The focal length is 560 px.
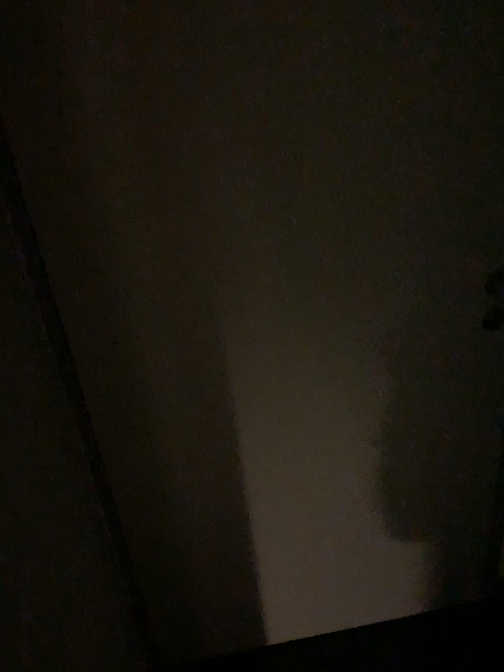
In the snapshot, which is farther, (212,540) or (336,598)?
(336,598)

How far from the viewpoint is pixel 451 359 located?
3.97 ft

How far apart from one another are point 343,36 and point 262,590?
1301mm

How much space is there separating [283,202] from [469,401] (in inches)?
25.4

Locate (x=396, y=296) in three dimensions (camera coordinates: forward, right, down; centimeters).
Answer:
(113, 29, -6)

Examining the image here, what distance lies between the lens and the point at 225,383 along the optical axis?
117 centimetres

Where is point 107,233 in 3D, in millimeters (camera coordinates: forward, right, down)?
(993, -254, -169)

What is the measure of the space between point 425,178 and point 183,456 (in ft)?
2.50

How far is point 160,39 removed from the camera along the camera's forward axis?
0.87m

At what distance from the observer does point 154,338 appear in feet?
3.62

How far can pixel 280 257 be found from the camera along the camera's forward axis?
1.06 m

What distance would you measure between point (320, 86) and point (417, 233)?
0.33 metres

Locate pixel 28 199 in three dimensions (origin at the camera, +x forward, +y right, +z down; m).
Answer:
(0.95, -0.38, -0.22)

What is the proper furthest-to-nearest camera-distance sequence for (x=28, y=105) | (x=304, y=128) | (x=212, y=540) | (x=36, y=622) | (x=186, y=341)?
1. (x=212, y=540)
2. (x=186, y=341)
3. (x=304, y=128)
4. (x=28, y=105)
5. (x=36, y=622)

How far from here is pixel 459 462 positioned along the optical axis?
1.37 m

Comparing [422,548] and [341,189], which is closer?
[341,189]

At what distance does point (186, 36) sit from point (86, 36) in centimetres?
15

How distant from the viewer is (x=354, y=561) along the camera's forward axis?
1.47m

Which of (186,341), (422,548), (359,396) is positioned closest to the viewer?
(186,341)

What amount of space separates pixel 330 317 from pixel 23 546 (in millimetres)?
677

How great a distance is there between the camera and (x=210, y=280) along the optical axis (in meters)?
1.06

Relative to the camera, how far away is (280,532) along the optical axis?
139 cm
